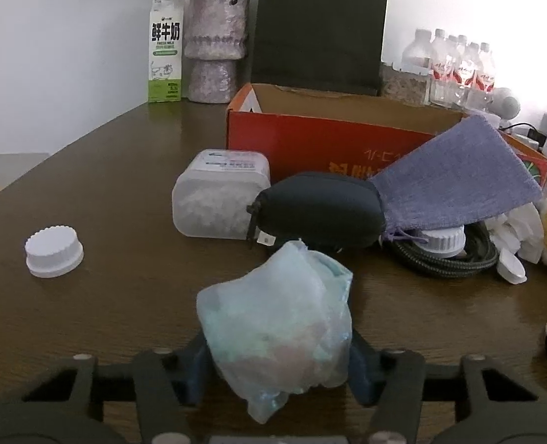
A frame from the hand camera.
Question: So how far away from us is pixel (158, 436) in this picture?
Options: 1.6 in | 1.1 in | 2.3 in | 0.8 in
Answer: 2.3 in

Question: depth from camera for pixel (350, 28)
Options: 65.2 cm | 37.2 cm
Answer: 65.2 cm

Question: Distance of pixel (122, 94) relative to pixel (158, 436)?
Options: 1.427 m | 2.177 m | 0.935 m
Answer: 0.935 m

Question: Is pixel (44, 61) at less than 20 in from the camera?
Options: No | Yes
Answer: No

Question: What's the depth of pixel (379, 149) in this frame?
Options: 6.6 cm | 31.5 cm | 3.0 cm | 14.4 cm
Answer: 31.5 cm

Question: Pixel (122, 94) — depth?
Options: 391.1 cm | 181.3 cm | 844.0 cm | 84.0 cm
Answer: 84.0 cm

